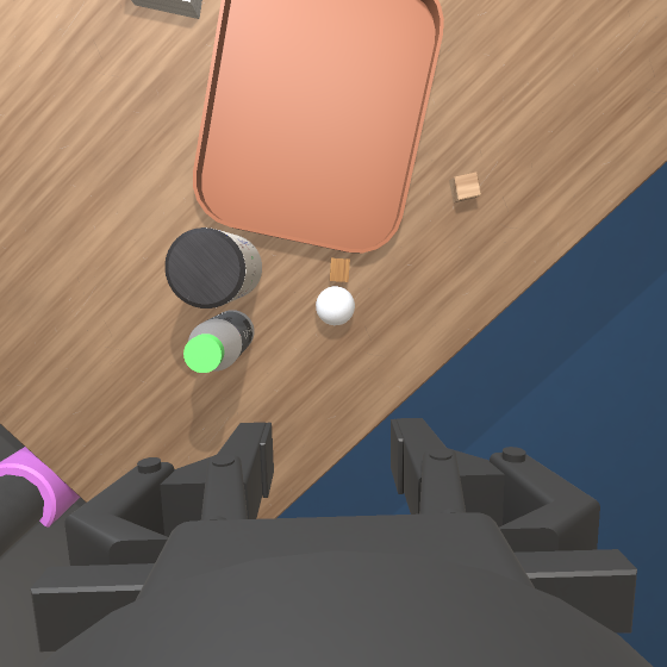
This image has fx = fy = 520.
| in-plane offset from the gripper axis to the can | Left: 94 millimeters and up: 31 millimeters |
| the ball from gripper fingertips | 374 millimeters |
| gripper translation to the block at (340, 269) | Right: 12 millimeters, up: 23 millimeters and forward: 392 millimeters |
| gripper-frame offset to the cube at (465, 187) | Right: 136 millimeters, up: 104 millimeters and forward: 396 millimeters |
| pixel (334, 403)/the bottle closer to jaws | The bottle |
| remaining end effector advance to the can | 293 millimeters |
| end effector to pixel (280, 182) axial | 416 millimeters |
